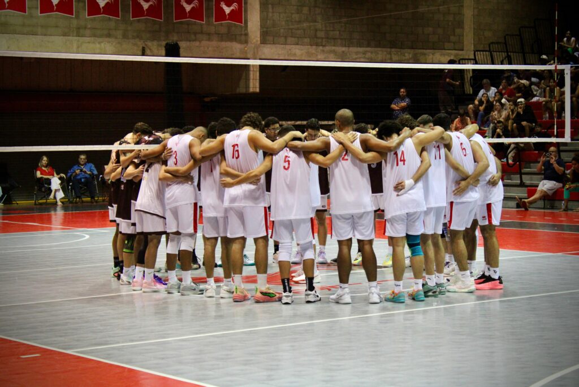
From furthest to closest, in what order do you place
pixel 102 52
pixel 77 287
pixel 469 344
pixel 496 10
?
pixel 496 10 → pixel 102 52 → pixel 77 287 → pixel 469 344

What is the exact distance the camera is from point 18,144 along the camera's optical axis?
2408 centimetres

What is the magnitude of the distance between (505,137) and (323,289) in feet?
43.2

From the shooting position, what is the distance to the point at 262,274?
8.51 meters

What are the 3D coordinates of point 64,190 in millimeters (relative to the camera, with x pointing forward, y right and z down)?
(25719, -7509, -113)

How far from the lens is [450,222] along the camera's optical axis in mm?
8891

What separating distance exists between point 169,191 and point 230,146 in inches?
40.9

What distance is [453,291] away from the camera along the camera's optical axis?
8.87 m

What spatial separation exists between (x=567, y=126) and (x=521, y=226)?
3.09 meters

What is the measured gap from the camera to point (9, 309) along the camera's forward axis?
823 cm

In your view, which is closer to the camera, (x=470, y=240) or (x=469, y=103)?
(x=470, y=240)

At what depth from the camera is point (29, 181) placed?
83.5 feet

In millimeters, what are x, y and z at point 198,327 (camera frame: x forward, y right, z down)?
(7211, -848, 1247)

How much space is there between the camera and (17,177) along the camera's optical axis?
25.2 metres

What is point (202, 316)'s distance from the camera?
771 centimetres

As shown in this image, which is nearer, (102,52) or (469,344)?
(469,344)

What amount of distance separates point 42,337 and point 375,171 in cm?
536

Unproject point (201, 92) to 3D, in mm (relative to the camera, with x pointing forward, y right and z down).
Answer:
(26047, -2968, -3397)

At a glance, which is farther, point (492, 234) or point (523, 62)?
point (523, 62)

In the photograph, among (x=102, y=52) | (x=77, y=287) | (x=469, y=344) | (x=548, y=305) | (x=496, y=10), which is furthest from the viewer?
(x=496, y=10)

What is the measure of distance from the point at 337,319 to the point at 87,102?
1891 cm

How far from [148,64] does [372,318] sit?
19622mm

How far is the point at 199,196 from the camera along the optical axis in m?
10.5
